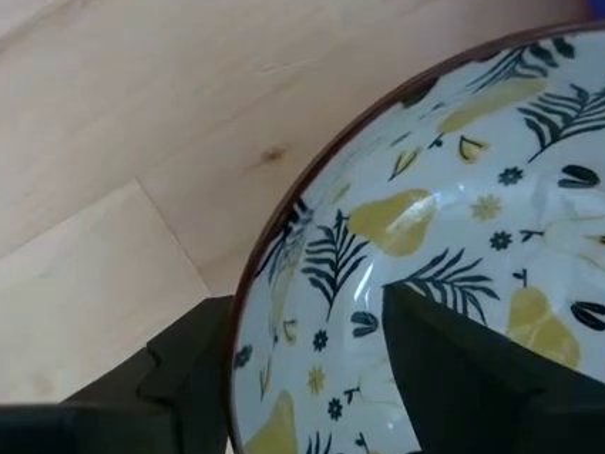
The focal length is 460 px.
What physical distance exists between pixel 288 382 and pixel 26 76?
0.11m

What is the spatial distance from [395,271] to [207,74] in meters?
0.07

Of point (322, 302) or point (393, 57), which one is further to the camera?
point (393, 57)

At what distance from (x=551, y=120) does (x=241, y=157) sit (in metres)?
0.08

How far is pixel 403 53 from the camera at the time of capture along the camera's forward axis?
0.425 ft

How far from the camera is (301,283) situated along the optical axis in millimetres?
103

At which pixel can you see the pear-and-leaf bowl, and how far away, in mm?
[488, 245], 120 mm

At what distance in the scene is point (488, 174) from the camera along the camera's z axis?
11.0 centimetres

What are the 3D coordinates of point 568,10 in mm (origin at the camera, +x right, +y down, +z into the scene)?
(72, -59, 129)

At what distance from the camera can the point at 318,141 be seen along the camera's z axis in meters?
0.13

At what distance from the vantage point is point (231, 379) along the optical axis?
0.08 metres

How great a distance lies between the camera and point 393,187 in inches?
4.17

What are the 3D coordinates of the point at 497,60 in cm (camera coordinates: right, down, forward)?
(3.1, -2.6, 7.5)

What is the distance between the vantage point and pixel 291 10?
123 mm

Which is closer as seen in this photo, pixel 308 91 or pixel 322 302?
pixel 322 302

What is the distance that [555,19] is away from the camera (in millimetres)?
130

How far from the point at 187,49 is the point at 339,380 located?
3.77 inches
